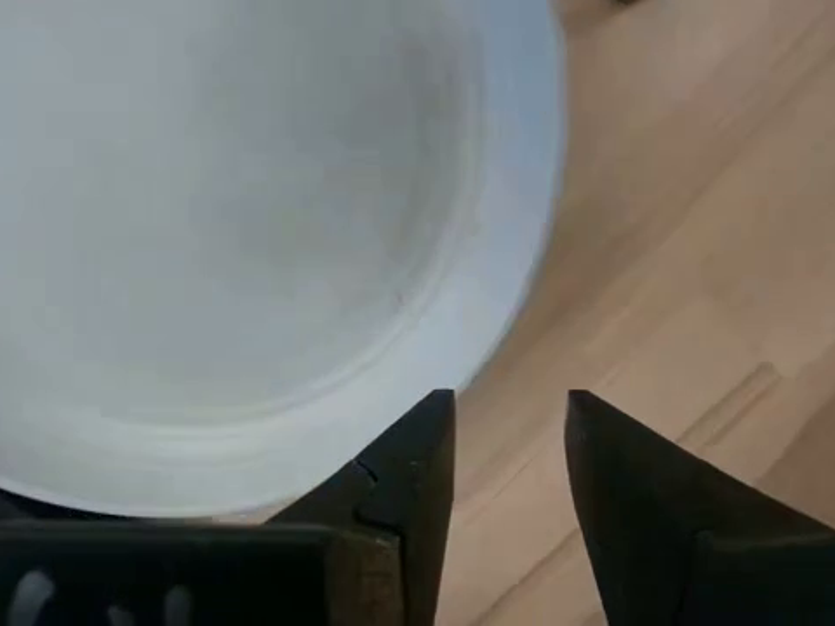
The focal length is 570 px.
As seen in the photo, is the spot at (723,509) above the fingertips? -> No.
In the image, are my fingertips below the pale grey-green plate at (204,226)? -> Yes.
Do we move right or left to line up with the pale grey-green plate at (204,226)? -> For the pale grey-green plate at (204,226), it's left.
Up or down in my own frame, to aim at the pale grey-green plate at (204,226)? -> In the picture, up.
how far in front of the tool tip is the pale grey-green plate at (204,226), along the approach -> Close to 56 mm.
